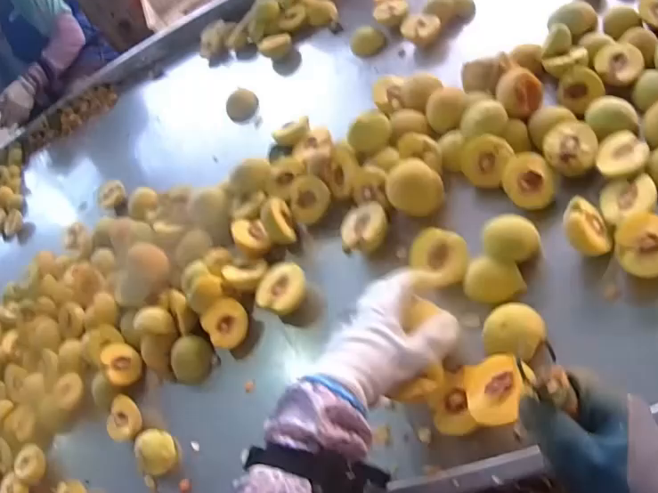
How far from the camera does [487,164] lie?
0.585 metres

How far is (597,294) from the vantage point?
0.499m

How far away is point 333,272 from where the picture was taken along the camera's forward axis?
0.665 m

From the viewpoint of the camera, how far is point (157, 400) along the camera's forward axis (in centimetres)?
69.2
